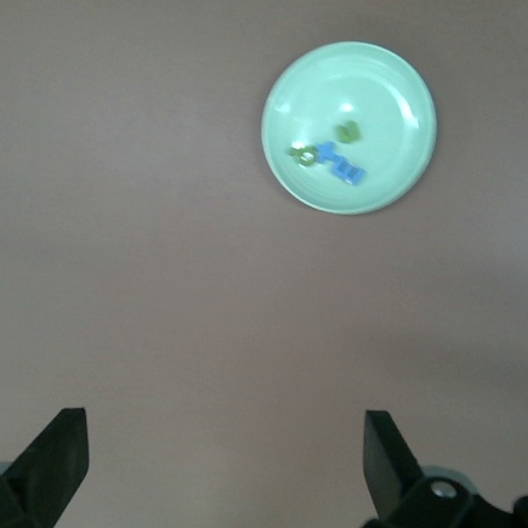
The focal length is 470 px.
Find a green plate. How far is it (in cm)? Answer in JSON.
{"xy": [352, 95], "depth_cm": 57.4}
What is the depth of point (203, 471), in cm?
66.6
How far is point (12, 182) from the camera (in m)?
0.671
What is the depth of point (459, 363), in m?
0.590
